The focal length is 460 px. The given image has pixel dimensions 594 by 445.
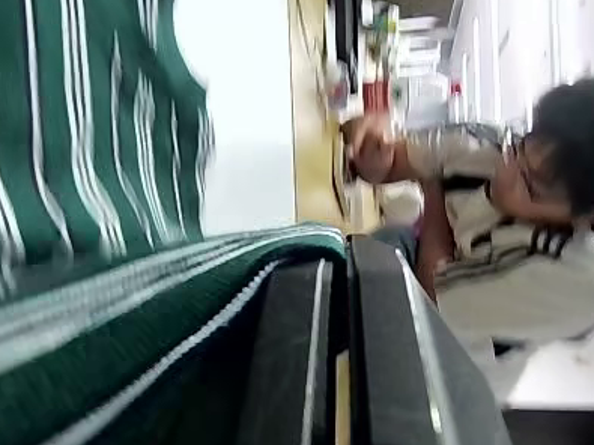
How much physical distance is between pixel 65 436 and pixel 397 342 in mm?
54

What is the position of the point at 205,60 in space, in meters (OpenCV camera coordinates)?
(-0.049, -0.088, 0.255)

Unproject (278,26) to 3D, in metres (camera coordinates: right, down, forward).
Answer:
(-0.015, -0.170, 0.400)

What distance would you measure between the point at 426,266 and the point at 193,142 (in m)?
0.715

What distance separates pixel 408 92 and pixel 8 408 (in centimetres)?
83.5

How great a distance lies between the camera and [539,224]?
0.715 metres

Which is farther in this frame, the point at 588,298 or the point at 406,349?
the point at 588,298

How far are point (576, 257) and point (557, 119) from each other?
21.9 centimetres

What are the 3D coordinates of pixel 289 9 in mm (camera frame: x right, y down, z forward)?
(-6, -204, 441)

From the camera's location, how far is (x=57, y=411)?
0.248 feet

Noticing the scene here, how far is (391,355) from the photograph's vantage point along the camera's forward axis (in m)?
0.061

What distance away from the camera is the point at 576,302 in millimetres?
665

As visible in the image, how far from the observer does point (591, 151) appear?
58.7 cm

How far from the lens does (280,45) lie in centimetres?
40.3

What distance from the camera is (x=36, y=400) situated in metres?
0.075

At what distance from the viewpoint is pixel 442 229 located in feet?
2.891

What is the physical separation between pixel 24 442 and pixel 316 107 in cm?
52.9

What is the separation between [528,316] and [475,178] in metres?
0.290

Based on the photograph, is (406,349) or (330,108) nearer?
(406,349)

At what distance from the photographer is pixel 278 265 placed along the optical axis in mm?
83
